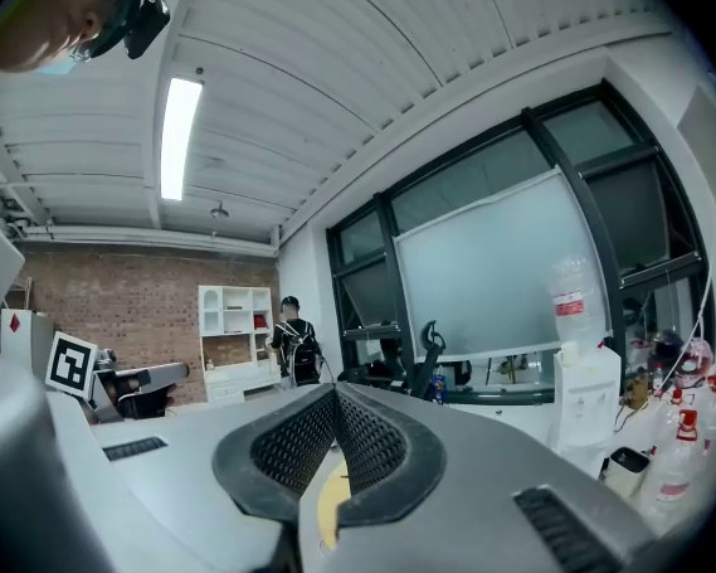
Query: whats closer to the camera the spot at 458,223 or the spot at 238,265
Result: Should be the spot at 458,223.
Query: What's the camera's distance to the spot at 199,336, in cm?
Result: Its depth is about 201 cm.
Query: Which is farther from the spot the photo was taken from, the spot at 315,249 or the spot at 442,393?
Result: Looks like the spot at 315,249.
Query: Distance between the spot at 442,393 and the spot at 315,249 please
(in cm)
Result: Best guess: 213 cm.
Query: I'd like to know the distance between the spot at 238,265 and the spot at 264,238. (in cm)
Result: I'd say 69 cm.
